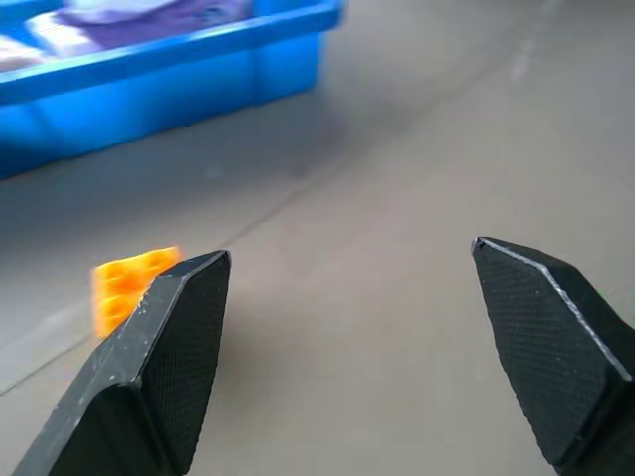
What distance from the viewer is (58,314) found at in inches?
7.63

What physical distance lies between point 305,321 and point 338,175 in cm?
10.3

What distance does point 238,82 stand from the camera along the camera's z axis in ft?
0.857

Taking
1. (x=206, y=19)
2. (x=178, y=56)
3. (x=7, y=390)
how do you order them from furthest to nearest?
(x=206, y=19) → (x=178, y=56) → (x=7, y=390)

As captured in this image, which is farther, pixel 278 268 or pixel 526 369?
pixel 278 268

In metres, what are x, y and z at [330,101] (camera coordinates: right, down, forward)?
(0.010, -0.104, 0.294)

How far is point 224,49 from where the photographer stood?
0.235m

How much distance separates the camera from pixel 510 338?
85mm

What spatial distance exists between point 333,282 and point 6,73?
202 millimetres

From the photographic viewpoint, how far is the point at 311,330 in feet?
0.606

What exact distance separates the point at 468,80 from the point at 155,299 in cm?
31.4

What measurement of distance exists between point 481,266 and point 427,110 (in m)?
0.217

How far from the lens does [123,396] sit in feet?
0.187

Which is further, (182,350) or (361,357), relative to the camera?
(361,357)

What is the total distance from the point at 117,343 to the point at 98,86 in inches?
8.38

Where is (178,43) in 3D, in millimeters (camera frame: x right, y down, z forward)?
(-79, -112, 220)

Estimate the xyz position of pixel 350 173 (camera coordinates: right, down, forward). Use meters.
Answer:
(0.021, -0.042, 0.249)

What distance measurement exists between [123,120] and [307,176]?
4.77 inches

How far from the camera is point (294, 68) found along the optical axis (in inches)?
10.81

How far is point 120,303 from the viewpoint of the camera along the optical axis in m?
0.151

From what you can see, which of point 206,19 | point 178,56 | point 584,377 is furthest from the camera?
point 206,19

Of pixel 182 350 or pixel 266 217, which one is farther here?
pixel 266 217

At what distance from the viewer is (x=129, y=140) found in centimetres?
25.9
